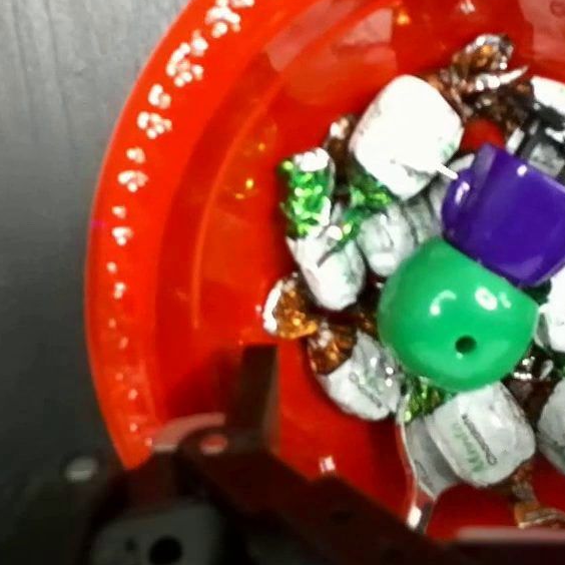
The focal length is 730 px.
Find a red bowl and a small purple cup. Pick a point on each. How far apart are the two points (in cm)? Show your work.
Red bowl: at (212, 256), depth ≈ 15.4 cm
Small purple cup: at (522, 220), depth ≈ 14.5 cm
Difference in the image plane ≈ 6.3 cm
Depth difference = 15.4 - 14.5 = 0.9 cm
Distance = √(difference in the image plane² + depth difference²) = √(6.3² + 0.9²) = 6.4 cm
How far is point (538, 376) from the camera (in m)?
0.172
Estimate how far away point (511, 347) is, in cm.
15.2
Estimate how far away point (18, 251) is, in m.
0.192
